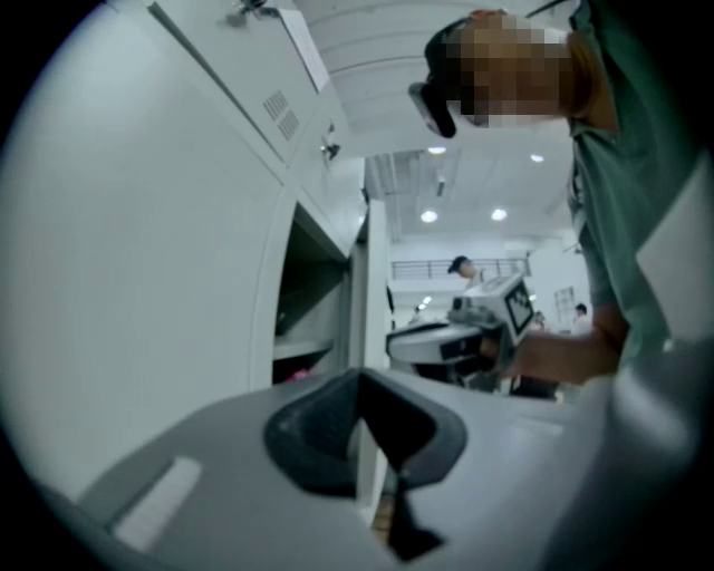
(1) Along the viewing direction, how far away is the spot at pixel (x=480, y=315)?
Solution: Roughly 16.4 centimeters
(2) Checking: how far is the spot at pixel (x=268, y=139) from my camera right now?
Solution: Roughly 14.9 centimeters
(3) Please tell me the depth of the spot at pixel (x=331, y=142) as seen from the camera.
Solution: Roughly 30.9 centimeters
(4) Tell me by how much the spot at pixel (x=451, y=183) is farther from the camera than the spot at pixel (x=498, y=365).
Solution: Roughly 406.4 centimeters
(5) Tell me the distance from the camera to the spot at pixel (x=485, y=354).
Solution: Roughly 14.8 centimeters
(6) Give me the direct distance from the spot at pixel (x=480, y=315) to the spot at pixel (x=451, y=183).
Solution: Roughly 571.9 centimeters
